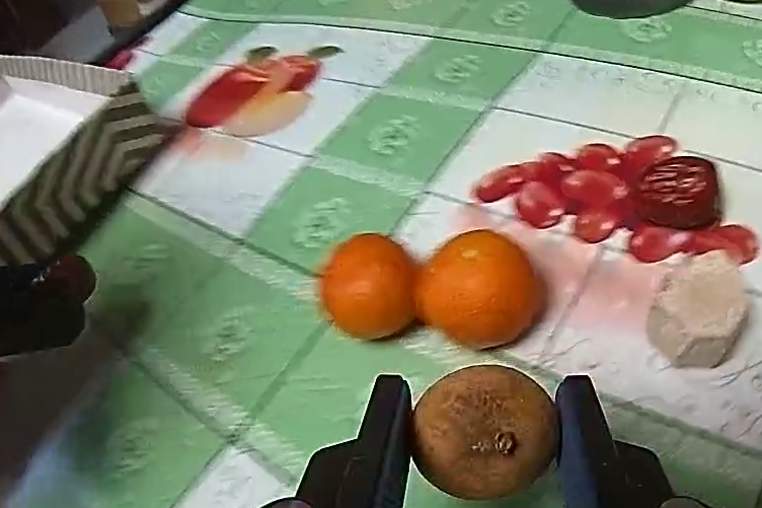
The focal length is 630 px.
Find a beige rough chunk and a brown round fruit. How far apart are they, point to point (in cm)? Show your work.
Beige rough chunk: pixel (699, 306), depth ≈ 14.9 cm
Brown round fruit: pixel (485, 426), depth ≈ 10.7 cm
Offset across the image ≈ 5.7 cm
Depth offset = 14.9 − 10.7 = 4.2 cm
Total distance = √(offset across the image² + depth offset²) = √(5.7² + 4.2²) = 7.1 cm
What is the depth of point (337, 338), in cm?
18.8
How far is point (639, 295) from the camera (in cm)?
17.6
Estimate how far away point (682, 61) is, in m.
0.25
